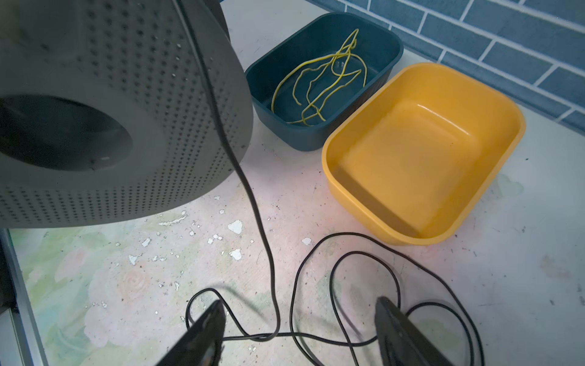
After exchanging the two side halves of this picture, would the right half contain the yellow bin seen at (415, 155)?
no

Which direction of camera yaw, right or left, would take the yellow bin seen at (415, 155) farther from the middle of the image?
left

